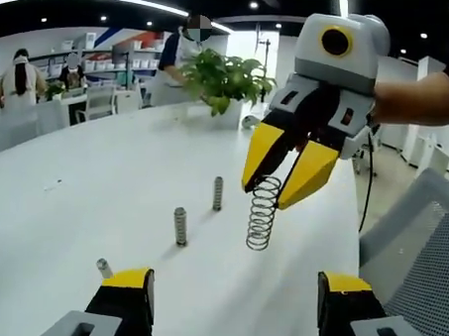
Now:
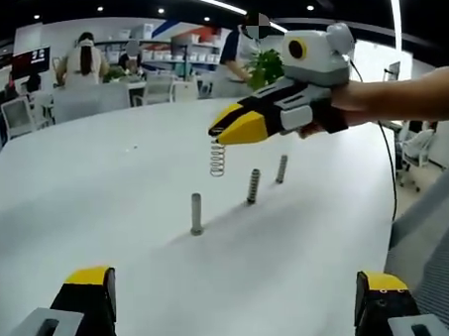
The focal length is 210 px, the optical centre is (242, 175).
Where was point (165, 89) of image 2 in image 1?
[106, 101]
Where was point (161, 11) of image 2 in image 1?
[103, 18]
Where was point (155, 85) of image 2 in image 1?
[96, 97]
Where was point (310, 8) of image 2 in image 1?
[254, 6]
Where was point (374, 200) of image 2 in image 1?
[334, 214]
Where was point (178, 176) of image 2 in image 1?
[100, 218]
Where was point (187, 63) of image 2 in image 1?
[129, 71]
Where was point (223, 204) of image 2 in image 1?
[149, 253]
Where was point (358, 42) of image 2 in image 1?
hidden
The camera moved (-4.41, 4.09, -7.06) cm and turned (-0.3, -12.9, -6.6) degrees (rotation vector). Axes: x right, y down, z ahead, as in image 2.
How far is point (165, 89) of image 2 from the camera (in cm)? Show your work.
Match in image 1: (106, 101)
Lens distortion: too large to triangulate
Depth by eye ≈ 268.6 cm
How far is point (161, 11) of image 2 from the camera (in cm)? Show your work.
Match in image 1: (103, 18)
Lens distortion: too large to triangulate
Depth by eye ≈ 357.4 cm
